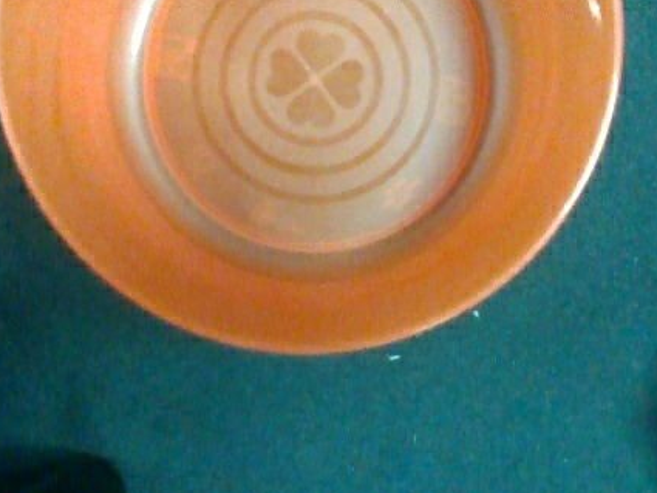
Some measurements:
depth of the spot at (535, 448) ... 22.5 cm
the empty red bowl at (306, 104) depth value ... 22.2 cm
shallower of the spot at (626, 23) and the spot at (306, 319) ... the spot at (306, 319)
